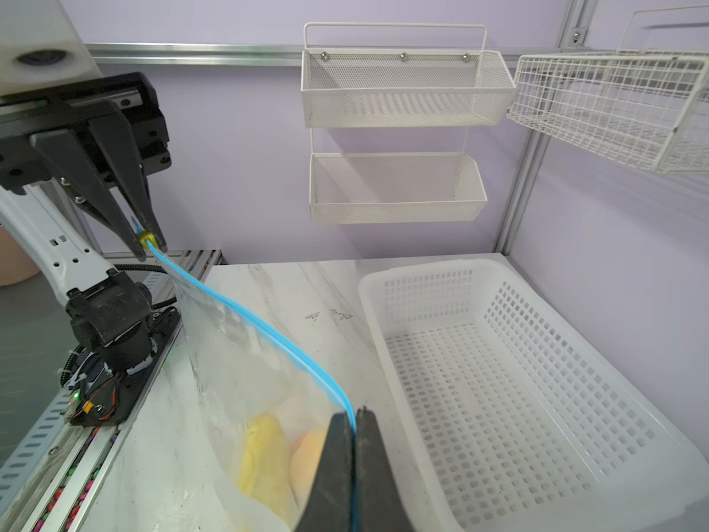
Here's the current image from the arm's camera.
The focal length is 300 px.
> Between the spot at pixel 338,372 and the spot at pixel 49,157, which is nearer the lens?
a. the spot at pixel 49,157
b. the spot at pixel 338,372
a. the spot at pixel 49,157
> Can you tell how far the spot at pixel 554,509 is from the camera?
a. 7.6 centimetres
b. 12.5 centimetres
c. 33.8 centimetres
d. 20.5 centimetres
c. 33.8 centimetres
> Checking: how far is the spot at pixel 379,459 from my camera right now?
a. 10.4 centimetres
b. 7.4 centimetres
b. 7.4 centimetres
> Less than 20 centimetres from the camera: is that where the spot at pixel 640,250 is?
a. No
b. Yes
a. No
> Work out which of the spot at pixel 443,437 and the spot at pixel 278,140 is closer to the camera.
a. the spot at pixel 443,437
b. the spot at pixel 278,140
a. the spot at pixel 443,437
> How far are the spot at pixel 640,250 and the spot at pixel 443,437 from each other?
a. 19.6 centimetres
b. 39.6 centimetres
b. 39.6 centimetres
